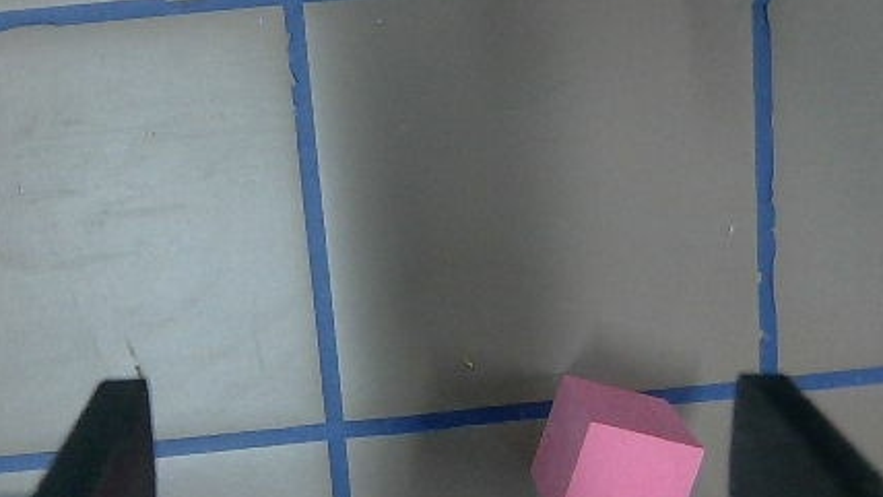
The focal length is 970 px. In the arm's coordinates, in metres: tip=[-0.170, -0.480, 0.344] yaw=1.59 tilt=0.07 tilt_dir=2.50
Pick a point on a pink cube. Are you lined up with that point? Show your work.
Pink cube: at (617, 458)
Spot straight below the gripper: (379, 138)
Error right in the image ≈ 0.112 m
Error up in the image ≈ -0.154 m
Image right, in the arm's axes = (cos(yaw), sin(yaw)) = (cos(1.59), sin(1.59)) = (-0.019, 1.000)
Image up, in the arm's axes = (-sin(yaw), cos(yaw)) = (-1.000, -0.019)
Move = error right × image right + error up × image up = 0.112 × (-0.019, 1.000) + (-0.154) × (-1.000, -0.019) = (0.152, 0.115) m
Target = tip + move = (-0.170, -0.480) + (0.152, 0.115) = (-0.018, -0.365) m
Length of the move = √(0.152² + 0.115²) = 0.191 m
Lined up (within 0.02 m)? 0.191 ≥ 0.02, so no
